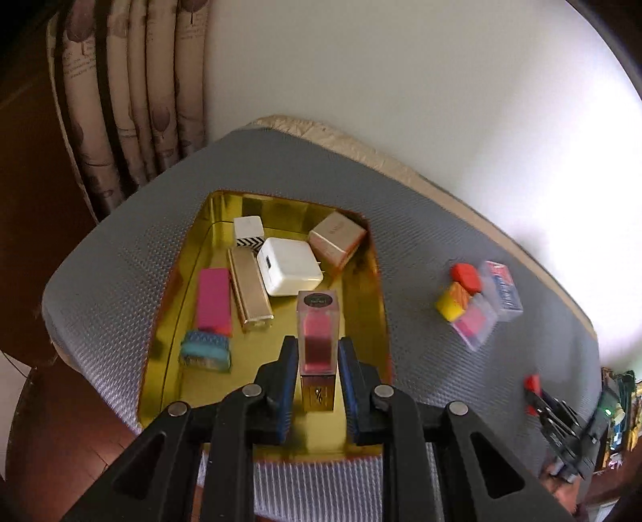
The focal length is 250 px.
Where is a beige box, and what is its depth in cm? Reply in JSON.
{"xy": [338, 237], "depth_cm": 25.8}
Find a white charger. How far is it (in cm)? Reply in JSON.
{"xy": [289, 266], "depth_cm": 23.8}
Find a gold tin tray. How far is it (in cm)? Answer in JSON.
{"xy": [160, 321], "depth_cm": 16.6}
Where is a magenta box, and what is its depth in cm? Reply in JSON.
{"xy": [214, 299], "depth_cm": 21.5}
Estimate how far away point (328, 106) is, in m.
0.480
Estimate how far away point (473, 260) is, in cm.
36.7
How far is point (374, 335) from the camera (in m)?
0.219
